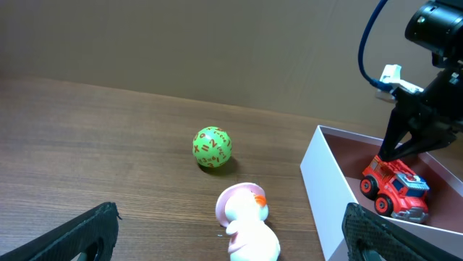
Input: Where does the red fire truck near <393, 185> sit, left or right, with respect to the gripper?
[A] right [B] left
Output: [A] right
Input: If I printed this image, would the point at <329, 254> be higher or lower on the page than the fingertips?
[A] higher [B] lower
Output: [B] lower
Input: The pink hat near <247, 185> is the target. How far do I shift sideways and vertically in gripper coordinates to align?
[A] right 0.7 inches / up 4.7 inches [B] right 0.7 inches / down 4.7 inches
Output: [B] right 0.7 inches / down 4.7 inches
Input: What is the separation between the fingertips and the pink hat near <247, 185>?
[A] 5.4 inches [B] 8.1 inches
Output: [B] 8.1 inches
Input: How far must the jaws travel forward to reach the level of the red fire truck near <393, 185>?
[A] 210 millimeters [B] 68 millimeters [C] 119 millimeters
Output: [A] 210 millimeters
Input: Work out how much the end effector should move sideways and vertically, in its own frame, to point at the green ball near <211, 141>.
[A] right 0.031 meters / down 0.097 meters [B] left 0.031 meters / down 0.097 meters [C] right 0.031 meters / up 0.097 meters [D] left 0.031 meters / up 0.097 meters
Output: [B] left 0.031 meters / down 0.097 meters
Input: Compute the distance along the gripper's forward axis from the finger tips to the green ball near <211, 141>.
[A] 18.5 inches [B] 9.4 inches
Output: [B] 9.4 inches
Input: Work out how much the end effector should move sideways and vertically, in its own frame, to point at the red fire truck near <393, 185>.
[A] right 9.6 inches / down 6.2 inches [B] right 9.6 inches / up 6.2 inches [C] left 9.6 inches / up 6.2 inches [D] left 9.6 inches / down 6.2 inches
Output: [A] right 9.6 inches / down 6.2 inches
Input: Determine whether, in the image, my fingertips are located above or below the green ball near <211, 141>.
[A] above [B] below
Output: [B] below
